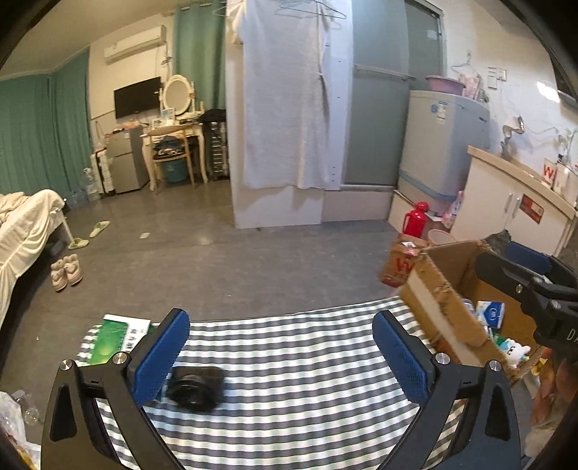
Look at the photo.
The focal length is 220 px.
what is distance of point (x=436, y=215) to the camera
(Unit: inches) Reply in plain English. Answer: Measured from the camera, point (x=436, y=215) is 45.1 in away.
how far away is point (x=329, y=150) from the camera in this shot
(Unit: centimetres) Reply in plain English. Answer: In this image, the depth of point (x=329, y=150) is roughly 130.9 cm.
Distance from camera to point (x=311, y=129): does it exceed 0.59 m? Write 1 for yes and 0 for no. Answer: 1
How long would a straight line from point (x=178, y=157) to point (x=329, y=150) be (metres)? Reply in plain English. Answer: The estimated distance from point (x=329, y=150) to point (x=178, y=157) is 1.566 m.
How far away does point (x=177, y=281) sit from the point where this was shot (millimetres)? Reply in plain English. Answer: The range from the camera to point (x=177, y=281) is 1097 mm.
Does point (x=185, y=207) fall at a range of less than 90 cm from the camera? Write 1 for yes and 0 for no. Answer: 0
